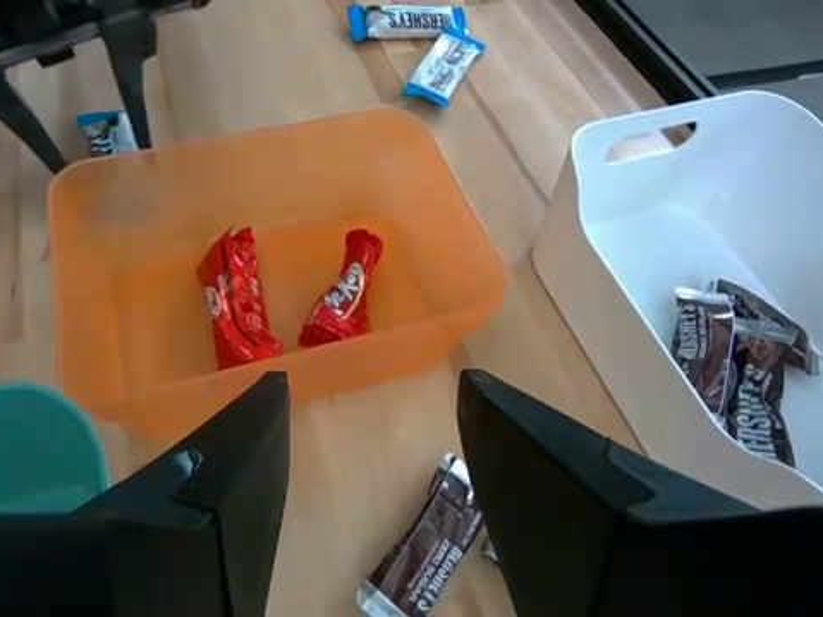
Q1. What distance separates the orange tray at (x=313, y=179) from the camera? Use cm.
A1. Around 30.7 cm

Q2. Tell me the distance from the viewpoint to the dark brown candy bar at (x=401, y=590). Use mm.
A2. Around 220 mm

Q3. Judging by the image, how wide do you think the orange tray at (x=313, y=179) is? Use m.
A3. Around 0.184 m

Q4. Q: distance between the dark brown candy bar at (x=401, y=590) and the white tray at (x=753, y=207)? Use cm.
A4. Around 28.7 cm

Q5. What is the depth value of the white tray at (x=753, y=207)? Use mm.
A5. Around 315 mm

